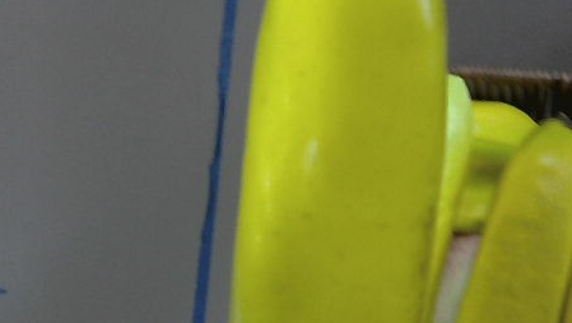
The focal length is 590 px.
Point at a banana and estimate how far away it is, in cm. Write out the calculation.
Pixel: (347, 115)
Opposite edges: (249, 112), (443, 131)
Span in the image = sqrt((443 - 249)^2 + (131 - 112)^2) = 195 px
Real span: about 3.6 cm
Depth = focal length * real span / span in the image = 590 * 3.6 / 195 = 10.9 cm
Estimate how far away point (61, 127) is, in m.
0.471
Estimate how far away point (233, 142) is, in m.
0.415
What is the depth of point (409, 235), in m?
0.107
